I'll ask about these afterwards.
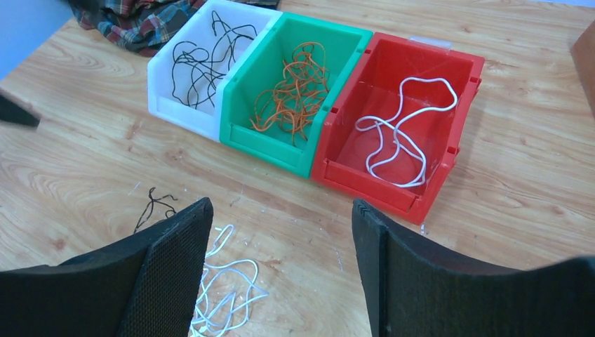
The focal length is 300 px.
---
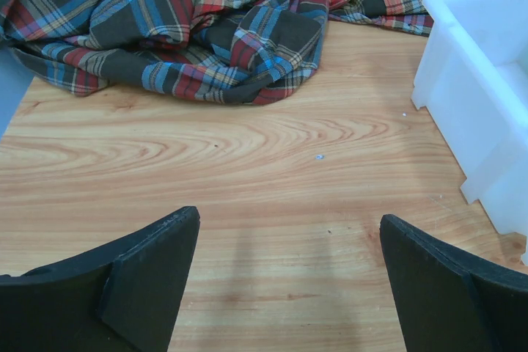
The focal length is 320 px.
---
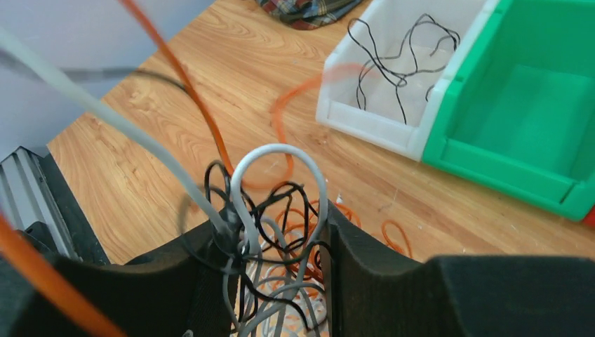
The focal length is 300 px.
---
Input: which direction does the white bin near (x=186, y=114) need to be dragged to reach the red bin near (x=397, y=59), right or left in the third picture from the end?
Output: Right
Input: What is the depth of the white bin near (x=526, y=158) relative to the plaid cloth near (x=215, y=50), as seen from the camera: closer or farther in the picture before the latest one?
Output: Closer
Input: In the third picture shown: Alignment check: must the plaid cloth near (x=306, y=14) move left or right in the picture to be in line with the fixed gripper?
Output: Left
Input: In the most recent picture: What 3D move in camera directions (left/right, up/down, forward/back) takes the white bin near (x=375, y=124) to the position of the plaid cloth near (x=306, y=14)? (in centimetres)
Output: Left: 6.0 cm, up: 19.2 cm and forward: 16.4 cm
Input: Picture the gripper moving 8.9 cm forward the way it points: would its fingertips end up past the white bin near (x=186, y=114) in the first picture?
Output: Nope
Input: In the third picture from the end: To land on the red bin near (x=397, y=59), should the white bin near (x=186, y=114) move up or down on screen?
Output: Up
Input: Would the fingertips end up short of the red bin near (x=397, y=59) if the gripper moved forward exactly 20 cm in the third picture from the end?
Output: Yep
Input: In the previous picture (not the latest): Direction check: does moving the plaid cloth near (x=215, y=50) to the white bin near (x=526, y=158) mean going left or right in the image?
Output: Right
